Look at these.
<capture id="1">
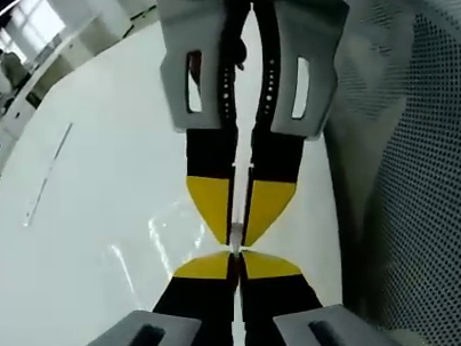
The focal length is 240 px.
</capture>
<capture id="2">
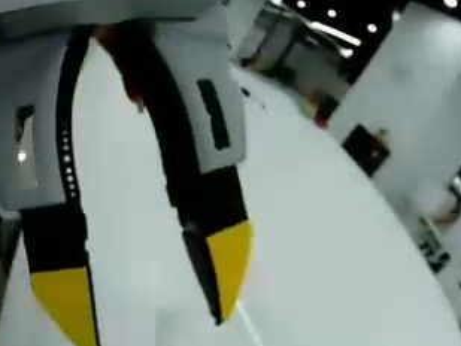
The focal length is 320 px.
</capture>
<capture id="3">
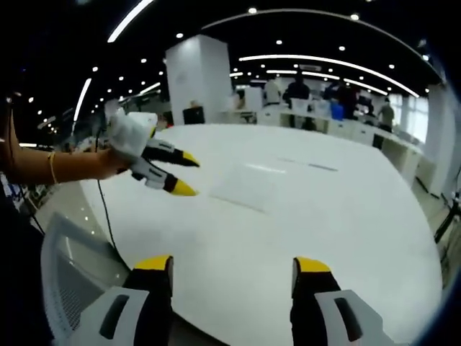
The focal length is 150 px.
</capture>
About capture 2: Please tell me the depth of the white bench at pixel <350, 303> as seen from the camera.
Roughly 0.43 metres
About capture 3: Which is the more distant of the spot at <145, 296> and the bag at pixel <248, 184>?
The bag at pixel <248, 184>
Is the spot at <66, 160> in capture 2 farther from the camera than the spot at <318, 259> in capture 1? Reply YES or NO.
NO
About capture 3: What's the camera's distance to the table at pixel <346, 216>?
Roughly 0.29 metres
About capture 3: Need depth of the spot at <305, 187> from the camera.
Roughly 0.40 metres
